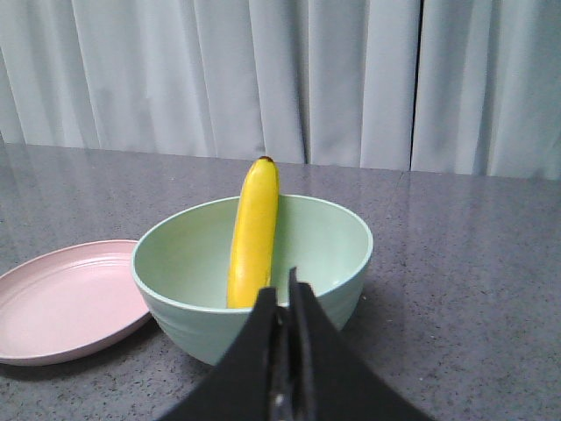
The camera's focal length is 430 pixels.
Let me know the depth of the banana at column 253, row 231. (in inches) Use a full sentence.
Looking through the camera, the banana at column 253, row 231 is about 16.0 inches away.

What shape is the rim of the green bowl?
Round

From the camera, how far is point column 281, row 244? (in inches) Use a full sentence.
Point column 281, row 244 has a depth from the camera of 17.9 inches.

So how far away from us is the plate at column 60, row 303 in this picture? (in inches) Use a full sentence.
From the lens, the plate at column 60, row 303 is about 18.0 inches away.

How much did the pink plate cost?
The photo doesn't show what the plate cost, so I can't tell.

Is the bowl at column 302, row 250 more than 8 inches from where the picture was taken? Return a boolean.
true

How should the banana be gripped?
Gently, around its middle

